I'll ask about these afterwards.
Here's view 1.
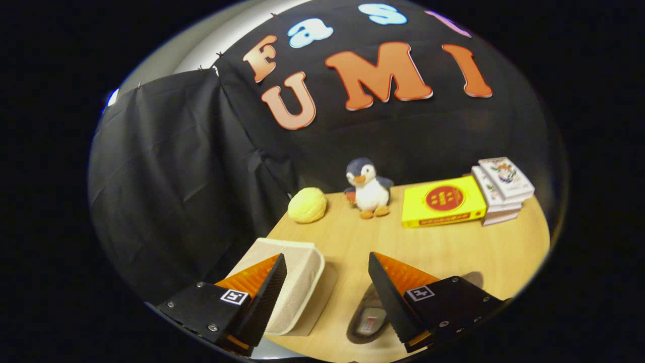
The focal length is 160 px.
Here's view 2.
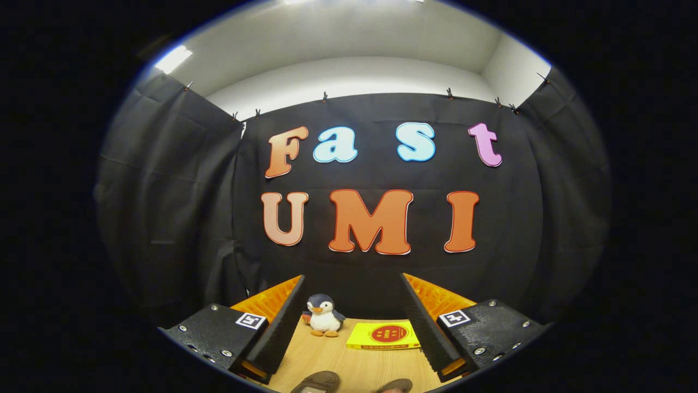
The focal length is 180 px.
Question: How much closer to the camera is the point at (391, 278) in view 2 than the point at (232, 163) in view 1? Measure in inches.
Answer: 8.3 in.

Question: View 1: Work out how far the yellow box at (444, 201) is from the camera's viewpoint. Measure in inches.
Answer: 16.5 in.

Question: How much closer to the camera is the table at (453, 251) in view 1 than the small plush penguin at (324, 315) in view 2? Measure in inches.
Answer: 8.6 in.

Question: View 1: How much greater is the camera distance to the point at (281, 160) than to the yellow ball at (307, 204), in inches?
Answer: 15.3 in.

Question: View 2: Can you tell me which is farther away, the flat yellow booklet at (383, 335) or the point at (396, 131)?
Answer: The point at (396, 131).

